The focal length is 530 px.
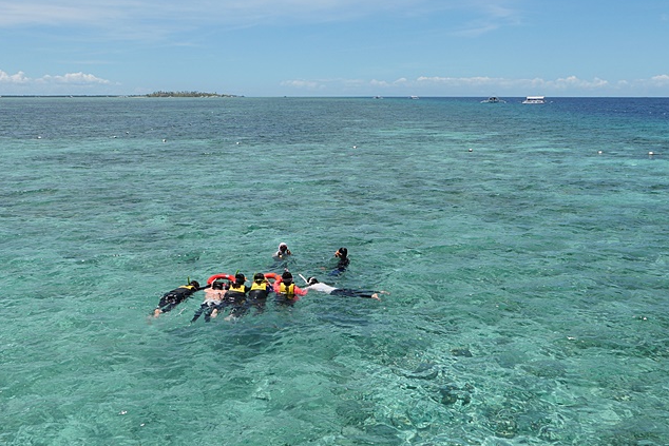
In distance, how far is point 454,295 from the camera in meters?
20.9

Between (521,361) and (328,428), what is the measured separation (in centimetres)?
667

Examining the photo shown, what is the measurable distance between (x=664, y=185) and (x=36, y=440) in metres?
46.3

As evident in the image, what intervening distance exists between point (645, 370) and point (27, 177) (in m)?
47.0

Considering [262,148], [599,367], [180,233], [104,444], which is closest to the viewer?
[104,444]

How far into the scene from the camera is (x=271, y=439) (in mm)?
12454

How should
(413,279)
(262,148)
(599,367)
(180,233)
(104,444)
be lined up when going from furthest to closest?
(262,148) > (180,233) > (413,279) > (599,367) > (104,444)

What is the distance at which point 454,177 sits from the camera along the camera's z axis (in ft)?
156

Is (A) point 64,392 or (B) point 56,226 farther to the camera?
(B) point 56,226

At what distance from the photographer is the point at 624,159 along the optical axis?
58799 millimetres

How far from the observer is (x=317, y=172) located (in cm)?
5090

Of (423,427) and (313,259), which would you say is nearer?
(423,427)

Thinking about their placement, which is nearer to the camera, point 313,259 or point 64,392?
point 64,392

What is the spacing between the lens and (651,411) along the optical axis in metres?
13.5

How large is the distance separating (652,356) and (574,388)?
3523mm

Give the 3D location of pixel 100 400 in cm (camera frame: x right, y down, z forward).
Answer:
(-621, 472, 1385)

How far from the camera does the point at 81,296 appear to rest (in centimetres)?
2032

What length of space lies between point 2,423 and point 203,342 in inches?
230

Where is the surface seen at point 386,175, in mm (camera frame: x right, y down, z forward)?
(4788, -4312, 48917)

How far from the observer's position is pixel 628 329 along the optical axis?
58.6ft

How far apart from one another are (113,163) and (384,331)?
45596 millimetres

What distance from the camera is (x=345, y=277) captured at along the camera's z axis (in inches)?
895

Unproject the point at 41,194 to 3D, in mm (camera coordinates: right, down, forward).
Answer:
(-21207, -2032, 38274)
